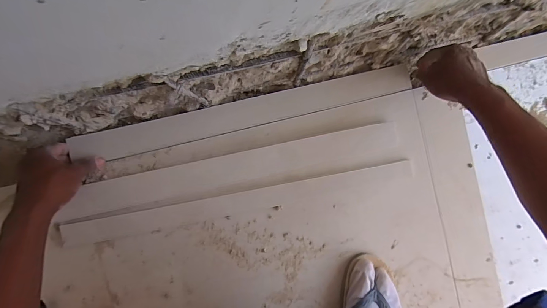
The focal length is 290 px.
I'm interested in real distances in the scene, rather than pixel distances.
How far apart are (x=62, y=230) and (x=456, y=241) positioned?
688 millimetres

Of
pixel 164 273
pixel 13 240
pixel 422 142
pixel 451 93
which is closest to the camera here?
pixel 13 240

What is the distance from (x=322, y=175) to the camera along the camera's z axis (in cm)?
51.2

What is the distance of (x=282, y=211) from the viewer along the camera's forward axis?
0.51 meters

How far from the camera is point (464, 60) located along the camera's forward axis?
0.43m

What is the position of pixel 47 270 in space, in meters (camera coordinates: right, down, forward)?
(-0.358, 0.184, 0.447)

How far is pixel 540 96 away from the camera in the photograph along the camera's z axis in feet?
1.88

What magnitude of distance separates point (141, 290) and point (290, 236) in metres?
0.27

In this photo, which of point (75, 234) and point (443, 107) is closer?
point (75, 234)

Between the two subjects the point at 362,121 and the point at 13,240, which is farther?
the point at 362,121

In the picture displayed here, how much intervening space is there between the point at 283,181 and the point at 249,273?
172 mm

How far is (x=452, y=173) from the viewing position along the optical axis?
1.805 feet

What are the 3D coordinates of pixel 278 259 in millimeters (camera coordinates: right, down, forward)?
(9, 187, 506)

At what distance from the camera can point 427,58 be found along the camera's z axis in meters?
0.50

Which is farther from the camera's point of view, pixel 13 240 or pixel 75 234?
pixel 75 234

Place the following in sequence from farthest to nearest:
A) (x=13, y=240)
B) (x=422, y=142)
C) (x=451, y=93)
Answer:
(x=422, y=142) > (x=451, y=93) > (x=13, y=240)

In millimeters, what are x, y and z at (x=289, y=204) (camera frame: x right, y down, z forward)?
(28, 88, 506)

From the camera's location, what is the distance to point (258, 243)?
501mm

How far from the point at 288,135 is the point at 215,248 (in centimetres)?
23.0

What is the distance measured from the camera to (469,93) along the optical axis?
0.40m

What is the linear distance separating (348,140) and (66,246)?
0.50 m

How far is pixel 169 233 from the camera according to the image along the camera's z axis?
48.3 centimetres

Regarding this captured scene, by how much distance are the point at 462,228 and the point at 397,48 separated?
361mm
